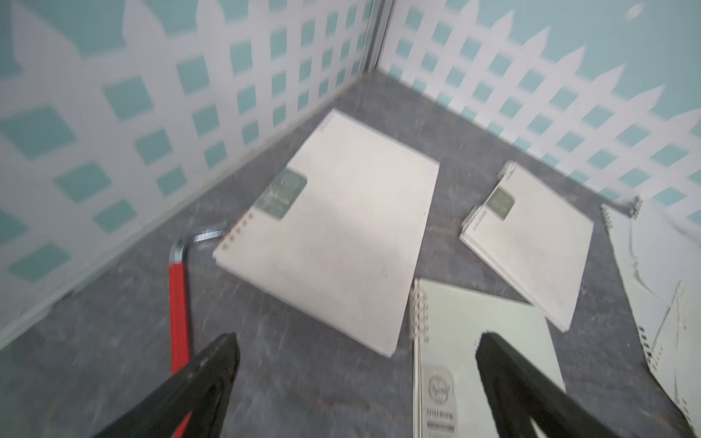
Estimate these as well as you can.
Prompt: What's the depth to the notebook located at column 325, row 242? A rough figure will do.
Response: 26 cm

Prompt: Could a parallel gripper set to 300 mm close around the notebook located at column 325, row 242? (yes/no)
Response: yes

